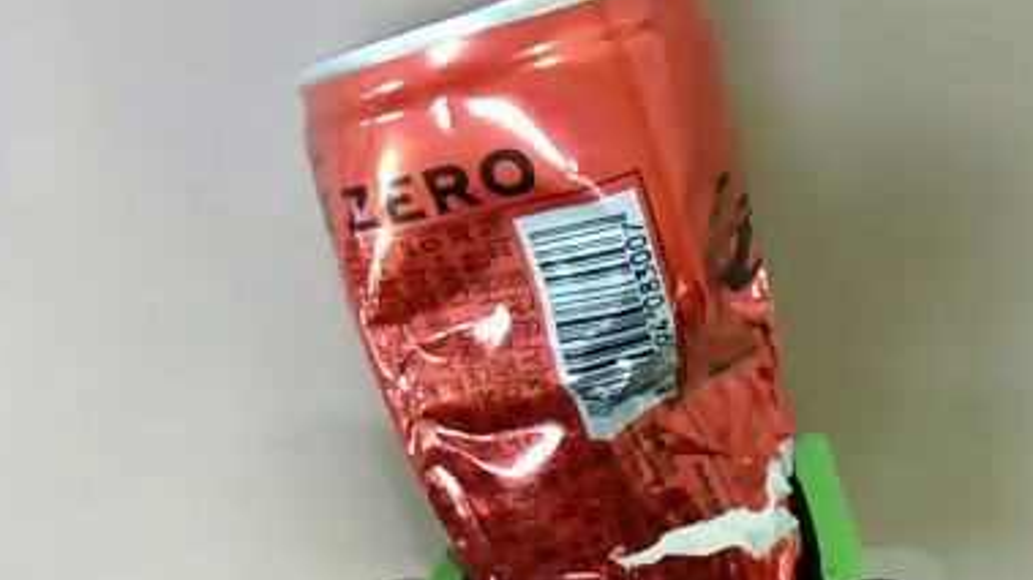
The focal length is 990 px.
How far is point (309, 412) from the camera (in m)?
0.161
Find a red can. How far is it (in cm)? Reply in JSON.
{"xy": [527, 162], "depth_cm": 10.4}
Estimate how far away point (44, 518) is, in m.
0.172
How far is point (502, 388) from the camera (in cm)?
10.8
